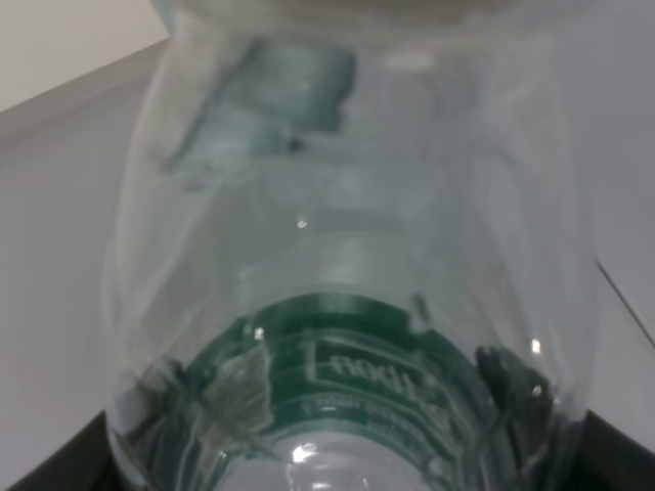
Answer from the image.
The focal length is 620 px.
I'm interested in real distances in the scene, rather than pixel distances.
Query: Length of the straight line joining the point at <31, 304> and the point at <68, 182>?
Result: 77 mm
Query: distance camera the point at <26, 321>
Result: 380 mm
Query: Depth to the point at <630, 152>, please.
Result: 352 mm
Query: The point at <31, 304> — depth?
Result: 381 mm
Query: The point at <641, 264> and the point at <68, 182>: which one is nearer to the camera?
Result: the point at <641, 264>
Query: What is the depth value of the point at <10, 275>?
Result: 381 mm
